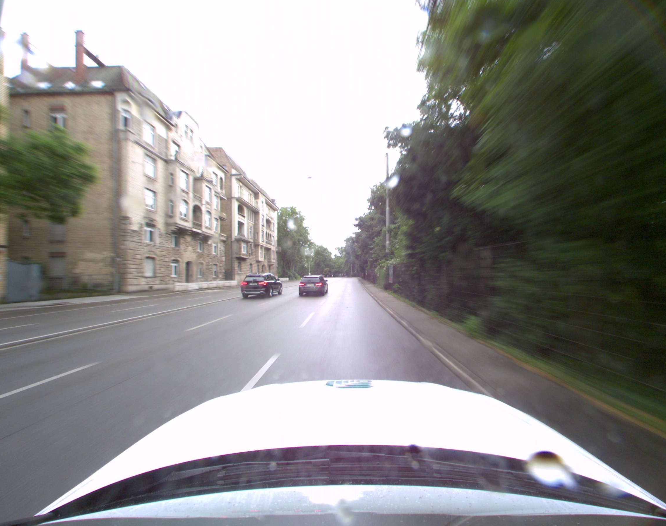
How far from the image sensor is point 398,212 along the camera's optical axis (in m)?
10.1

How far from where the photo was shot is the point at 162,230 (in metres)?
31.0

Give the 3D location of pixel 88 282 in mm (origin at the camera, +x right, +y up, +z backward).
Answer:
(-21073, -1670, -25568)

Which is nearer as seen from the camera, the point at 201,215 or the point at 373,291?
the point at 373,291

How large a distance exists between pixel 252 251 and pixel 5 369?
53.6m

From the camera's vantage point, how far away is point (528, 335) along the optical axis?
493cm

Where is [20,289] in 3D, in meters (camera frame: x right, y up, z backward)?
(-25.69, -2.24, -24.61)

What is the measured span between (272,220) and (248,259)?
16154mm

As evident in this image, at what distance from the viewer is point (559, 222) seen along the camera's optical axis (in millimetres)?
2845

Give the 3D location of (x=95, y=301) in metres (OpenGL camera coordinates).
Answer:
(-15.72, -2.59, -19.53)

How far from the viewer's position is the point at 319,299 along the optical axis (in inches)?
655

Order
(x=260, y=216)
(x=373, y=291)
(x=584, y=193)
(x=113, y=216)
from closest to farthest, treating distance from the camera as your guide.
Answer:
1. (x=584, y=193)
2. (x=373, y=291)
3. (x=113, y=216)
4. (x=260, y=216)

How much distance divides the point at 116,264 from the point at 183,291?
5935 millimetres

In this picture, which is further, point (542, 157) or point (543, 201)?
point (543, 201)

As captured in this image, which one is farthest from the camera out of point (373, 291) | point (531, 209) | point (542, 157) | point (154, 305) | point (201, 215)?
point (201, 215)

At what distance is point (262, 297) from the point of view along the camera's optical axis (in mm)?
18462

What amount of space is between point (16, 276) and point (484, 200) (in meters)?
34.5

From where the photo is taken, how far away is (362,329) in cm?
788

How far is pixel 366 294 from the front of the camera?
2030 centimetres

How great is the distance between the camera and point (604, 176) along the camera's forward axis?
2162 millimetres

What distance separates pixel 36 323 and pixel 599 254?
49.4 ft

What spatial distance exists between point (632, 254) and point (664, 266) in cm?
79

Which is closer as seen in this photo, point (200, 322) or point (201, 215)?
point (200, 322)
